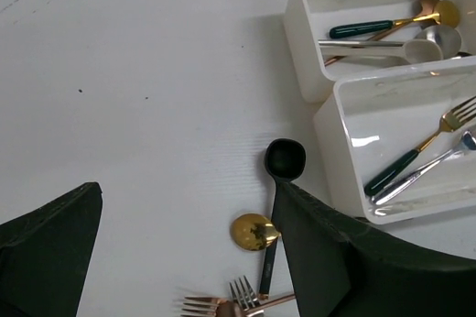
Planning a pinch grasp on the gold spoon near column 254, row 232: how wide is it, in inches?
I'd estimate 1.7 inches.

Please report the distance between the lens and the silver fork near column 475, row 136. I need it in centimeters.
I'd say 43.4 centimeters.

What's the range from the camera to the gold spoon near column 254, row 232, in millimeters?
Roughly 395 millimeters from the viewpoint.

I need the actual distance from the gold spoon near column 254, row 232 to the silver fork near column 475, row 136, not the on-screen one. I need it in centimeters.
Estimated: 30.1 centimeters.

